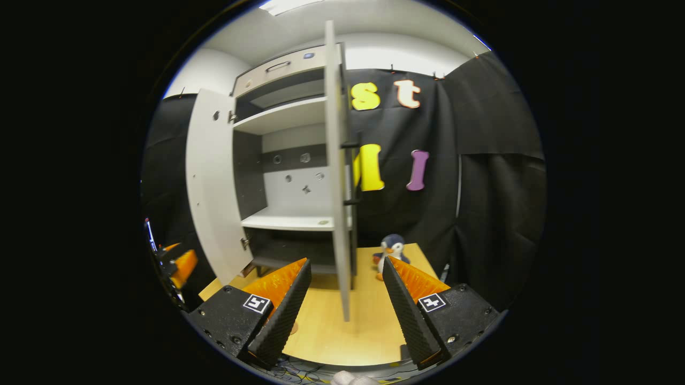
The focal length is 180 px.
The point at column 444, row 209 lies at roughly 1.162 meters from the camera.
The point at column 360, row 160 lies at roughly 0.937 meters from the camera.
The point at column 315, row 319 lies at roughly 0.450 meters from the camera.
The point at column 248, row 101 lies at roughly 0.608 meters from the camera.
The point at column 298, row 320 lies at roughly 0.440 meters from the camera.
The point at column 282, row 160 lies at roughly 0.806 meters from the camera.
